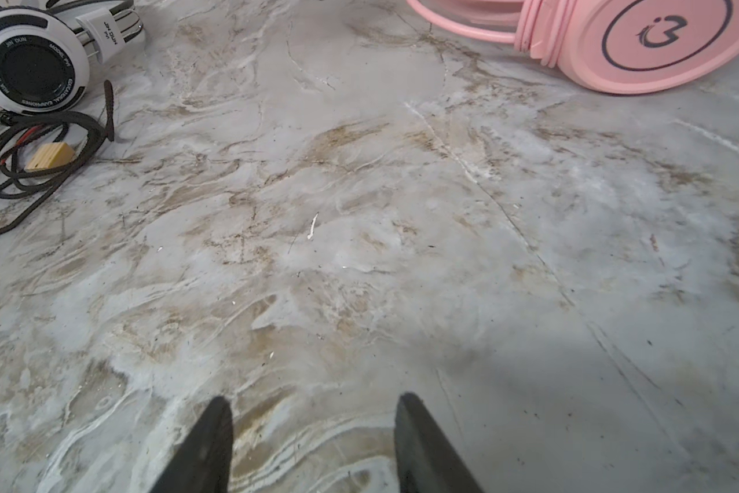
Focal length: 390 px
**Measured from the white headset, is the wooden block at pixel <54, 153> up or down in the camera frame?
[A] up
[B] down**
B

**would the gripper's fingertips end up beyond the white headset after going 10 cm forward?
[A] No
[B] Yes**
A

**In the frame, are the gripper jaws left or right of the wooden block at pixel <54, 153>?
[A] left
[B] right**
B

